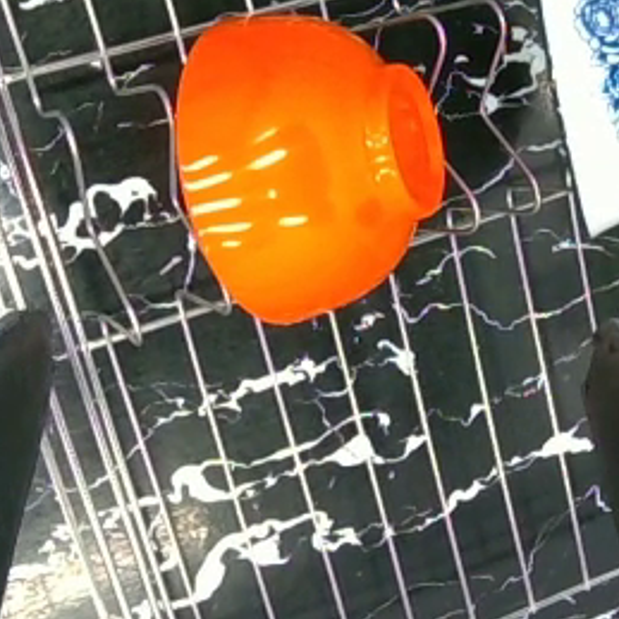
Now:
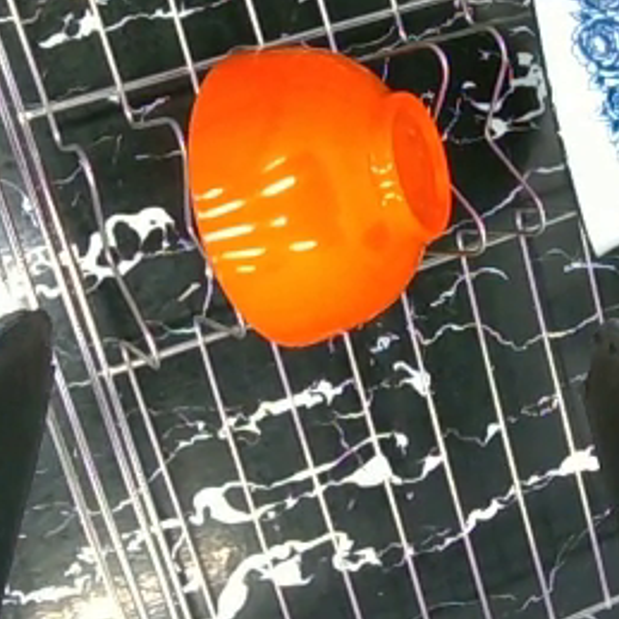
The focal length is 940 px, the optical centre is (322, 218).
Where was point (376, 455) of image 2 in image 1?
[358, 434]
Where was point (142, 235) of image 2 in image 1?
[123, 206]
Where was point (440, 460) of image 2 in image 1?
[423, 440]
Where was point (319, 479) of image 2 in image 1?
[300, 457]
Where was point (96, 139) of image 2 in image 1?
[78, 106]
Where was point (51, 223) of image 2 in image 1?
[29, 192]
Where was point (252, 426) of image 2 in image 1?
[232, 403]
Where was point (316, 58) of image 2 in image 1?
[308, 27]
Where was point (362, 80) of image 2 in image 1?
[356, 50]
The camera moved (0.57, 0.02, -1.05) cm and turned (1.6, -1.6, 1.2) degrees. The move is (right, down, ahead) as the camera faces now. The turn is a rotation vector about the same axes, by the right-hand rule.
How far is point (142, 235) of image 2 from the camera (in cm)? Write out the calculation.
Same point in image 1: (123, 206)
Lens distortion: small
With the camera's turn undone = (123, 206) rotated by (-1.6, 1.6, -1.2) degrees = (150, 236)
Shift in x = 150 − 142 = 8 px, too small to triangulate
Depth by eye ≈ 40.6 cm
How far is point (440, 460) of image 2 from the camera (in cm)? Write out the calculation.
Same point in image 1: (423, 440)
Lens distortion: small
With the camera's turn undone = (423, 440) rotated by (-1.6, 1.6, -1.2) degrees = (455, 466)
Shift in x = 455 − 440 = 15 px
Pixels from centre = 455 − 322 = 133 px
Depth = (focal length × move right − pixels from centre × move ahead) ÷ shift = (940 × 0.57 − 133 × (-1.05)) ÷ 15 = (535.8 − (-139.65)) ÷ 15 = 675.45 ÷ 15 = 45.0 cm
